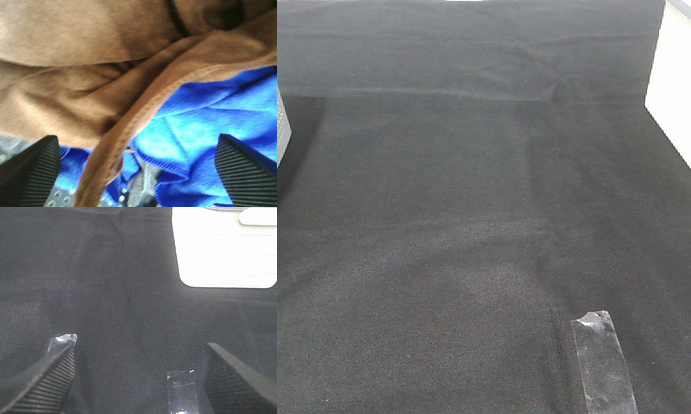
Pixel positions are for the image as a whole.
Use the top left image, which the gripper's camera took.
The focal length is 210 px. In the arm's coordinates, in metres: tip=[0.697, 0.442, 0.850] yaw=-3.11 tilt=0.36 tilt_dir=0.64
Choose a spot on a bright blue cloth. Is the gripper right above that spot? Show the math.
Bright blue cloth: at (208, 112)
Going straight down, the gripper lands at: (154, 106)
Error right in the picture ≈ 0.037 m
Error up in the picture ≈ 0.001 m
Picture right, in the arm's axes = (cos(yaw), sin(yaw)) = (cos(-3.11), sin(-3.11)) = (-1.000, -0.032)
Picture up, in the arm's axes = (-sin(yaw), cos(yaw)) = (0.032, -1.000)
Move = error right × picture right + error up × picture up = 0.037 × (-1.000, -0.032) + 0.001 × (0.032, -1.000) = (-0.037, -0.002) m
New position = tip + move = (0.697, 0.442) + (-0.037, -0.002) = (0.660, 0.440) m
Length of the move = √((-0.037)² + (-0.002)²) = 0.037 m
Lined up (within 0.02 m)? 0.037 ≥ 0.02, so no
